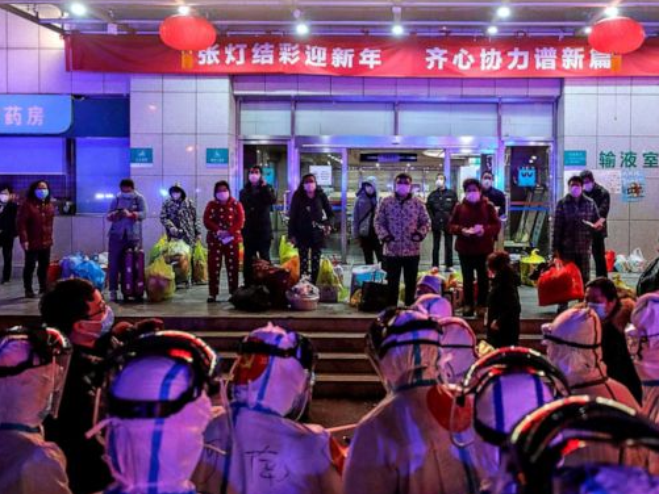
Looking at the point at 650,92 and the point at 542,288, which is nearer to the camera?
the point at 542,288

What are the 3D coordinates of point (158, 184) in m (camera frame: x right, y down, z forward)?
(-3.24, -1.22, 14.02)

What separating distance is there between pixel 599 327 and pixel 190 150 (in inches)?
451

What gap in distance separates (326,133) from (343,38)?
7.53ft

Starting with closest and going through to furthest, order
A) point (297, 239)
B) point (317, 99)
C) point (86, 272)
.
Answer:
1. point (86, 272)
2. point (297, 239)
3. point (317, 99)

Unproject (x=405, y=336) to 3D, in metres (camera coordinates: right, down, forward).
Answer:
(0.29, 0.34, 2.70)

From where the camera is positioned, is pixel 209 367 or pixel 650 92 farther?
pixel 650 92

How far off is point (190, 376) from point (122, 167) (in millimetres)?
13559

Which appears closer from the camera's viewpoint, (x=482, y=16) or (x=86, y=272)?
(x=86, y=272)

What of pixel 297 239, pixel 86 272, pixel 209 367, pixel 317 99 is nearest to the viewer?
pixel 209 367

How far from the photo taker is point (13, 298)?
11158mm

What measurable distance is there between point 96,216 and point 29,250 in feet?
11.0

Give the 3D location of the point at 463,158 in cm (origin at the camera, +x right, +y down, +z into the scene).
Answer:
(276, -182, 1433)

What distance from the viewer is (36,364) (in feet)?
9.02

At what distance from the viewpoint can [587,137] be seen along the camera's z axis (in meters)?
13.2

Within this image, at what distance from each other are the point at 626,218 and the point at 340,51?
631 cm

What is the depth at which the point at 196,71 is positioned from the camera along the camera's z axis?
517 inches

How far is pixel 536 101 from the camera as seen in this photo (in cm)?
1400

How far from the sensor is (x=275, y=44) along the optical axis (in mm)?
12828

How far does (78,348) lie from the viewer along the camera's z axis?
3.85m

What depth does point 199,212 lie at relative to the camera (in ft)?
46.5

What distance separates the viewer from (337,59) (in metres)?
12.7

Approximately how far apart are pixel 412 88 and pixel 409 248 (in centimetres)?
545
